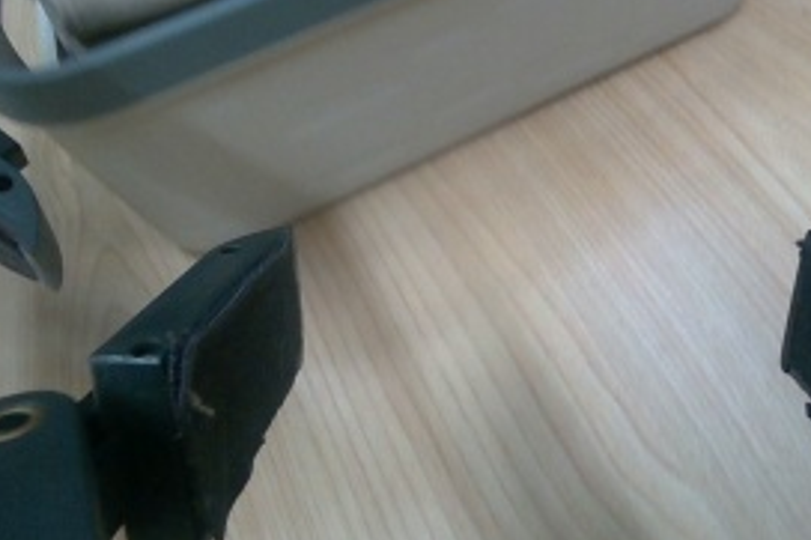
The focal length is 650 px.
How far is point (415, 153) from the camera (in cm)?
22.8
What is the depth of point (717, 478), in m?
0.161
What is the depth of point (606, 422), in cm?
17.3
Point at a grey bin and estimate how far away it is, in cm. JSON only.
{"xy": [245, 111], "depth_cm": 18.1}
